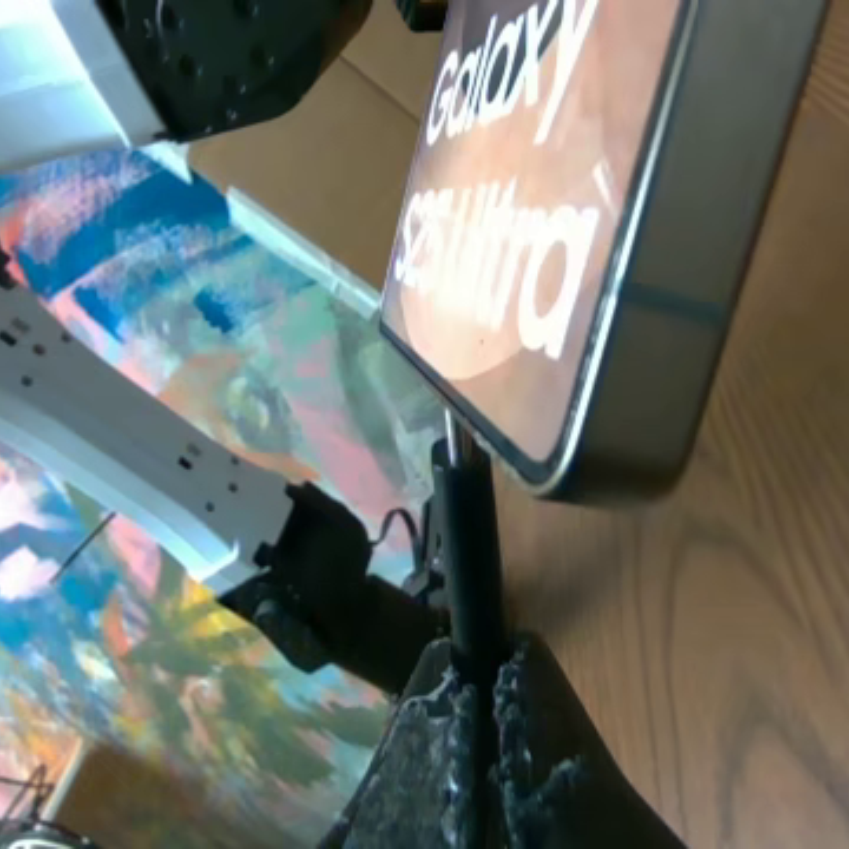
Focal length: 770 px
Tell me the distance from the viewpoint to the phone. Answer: 2 in
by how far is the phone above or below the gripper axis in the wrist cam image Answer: up by 3 in
